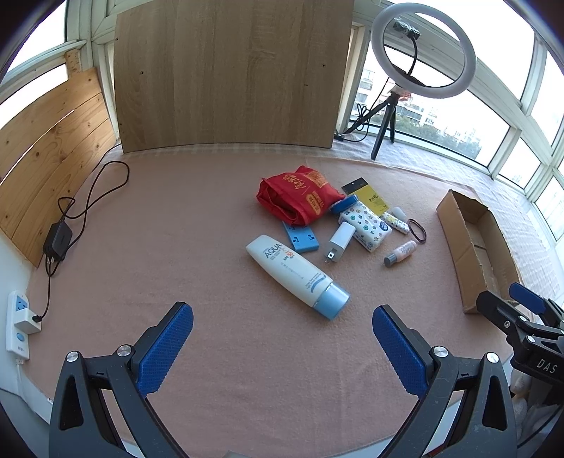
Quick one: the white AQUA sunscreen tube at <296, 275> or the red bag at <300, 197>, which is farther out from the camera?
The red bag
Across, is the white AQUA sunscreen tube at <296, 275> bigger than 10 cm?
No
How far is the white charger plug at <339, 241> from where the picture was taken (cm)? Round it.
Approx. 28 cm
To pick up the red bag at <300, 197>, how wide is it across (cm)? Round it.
Approx. 10 cm
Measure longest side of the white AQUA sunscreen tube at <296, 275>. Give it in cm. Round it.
Approx. 14 cm
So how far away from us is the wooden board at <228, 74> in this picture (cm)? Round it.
Approx. 35 cm
